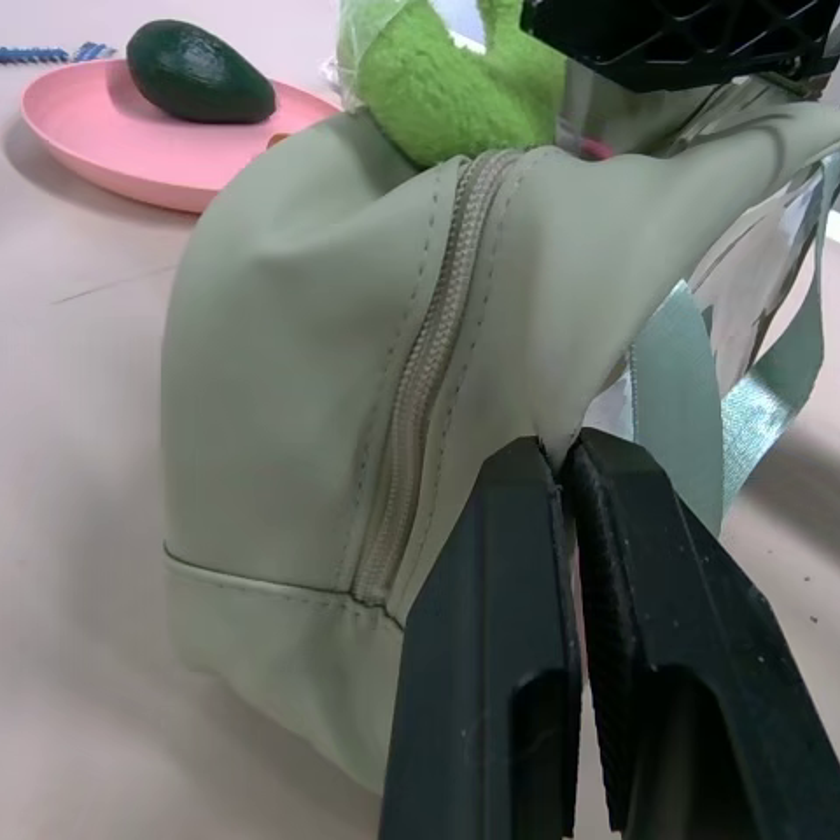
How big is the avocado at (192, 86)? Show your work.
Real size ≈ 5.8 cm
Edges: (171, 116), (226, 43)
Size in the image = sqrt((226 - 171)^2 + (116 - 43)^2) = 91 px
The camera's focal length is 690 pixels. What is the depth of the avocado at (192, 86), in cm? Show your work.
Distance from the camera = focal length * real size / size in the image = 690 * 5.8 / 91 = 44.0 cm
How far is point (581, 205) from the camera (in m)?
0.12
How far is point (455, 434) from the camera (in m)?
0.12
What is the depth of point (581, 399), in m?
0.10
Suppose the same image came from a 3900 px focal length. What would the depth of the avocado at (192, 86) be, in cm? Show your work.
Distance from the camera = focal length * real size / size in the image = 3900 * 5.8 / 91 = 248.6 cm
